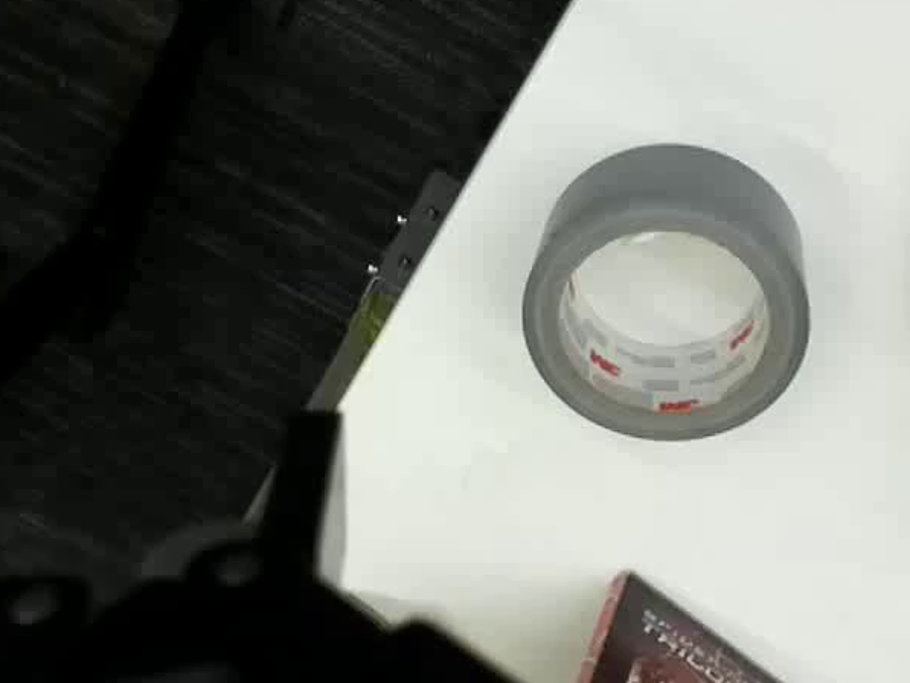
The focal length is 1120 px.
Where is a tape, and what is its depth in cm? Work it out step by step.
Pixel: (666, 320)
Edges: (666, 145), (666, 439)
Size in pixels = 439 − 145 = 294 px
Actual size ≈ 11.2 cm
Depth = focal length × actual size ÷ size in pixels = 1120 × 11.2 ÷ 294 = 42.7 cm
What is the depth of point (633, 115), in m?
0.422
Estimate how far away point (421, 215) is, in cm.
126.5
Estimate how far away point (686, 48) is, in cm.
40.5
